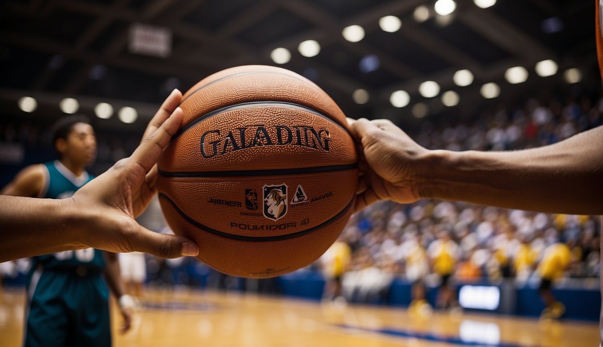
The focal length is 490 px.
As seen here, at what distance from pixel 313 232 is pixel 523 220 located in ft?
33.3

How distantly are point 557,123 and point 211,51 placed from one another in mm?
9282

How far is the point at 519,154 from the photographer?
4.32 feet

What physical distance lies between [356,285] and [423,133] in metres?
7.39

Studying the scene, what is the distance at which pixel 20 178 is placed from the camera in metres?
2.55

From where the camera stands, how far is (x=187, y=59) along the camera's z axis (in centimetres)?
1401

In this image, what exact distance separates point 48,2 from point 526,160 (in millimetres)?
11117

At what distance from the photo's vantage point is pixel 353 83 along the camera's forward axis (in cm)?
1555

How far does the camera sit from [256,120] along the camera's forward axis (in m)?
1.40

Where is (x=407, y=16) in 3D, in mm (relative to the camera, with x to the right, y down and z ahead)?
(2216, -3283, 10273)

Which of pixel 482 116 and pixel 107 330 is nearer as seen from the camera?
pixel 107 330

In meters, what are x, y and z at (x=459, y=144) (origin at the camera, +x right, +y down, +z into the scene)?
(4.60, -0.84, 14.37)

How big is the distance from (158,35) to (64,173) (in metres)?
6.82

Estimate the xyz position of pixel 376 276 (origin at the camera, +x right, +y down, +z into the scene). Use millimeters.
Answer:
(1605, 2216, 10547)

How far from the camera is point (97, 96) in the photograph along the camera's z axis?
51.2 feet

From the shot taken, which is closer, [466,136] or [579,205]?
[579,205]

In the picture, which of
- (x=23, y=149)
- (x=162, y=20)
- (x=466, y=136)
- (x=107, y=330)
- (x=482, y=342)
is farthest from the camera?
(x=23, y=149)

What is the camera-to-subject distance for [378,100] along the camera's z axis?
1630cm

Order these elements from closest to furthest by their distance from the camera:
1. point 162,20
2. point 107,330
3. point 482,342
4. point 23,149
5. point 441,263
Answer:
point 107,330 < point 482,342 < point 441,263 < point 162,20 < point 23,149

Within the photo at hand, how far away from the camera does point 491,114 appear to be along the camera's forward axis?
15.0 meters

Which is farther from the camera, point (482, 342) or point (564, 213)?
point (482, 342)

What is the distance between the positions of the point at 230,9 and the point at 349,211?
1037cm

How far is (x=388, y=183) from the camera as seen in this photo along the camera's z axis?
1594mm
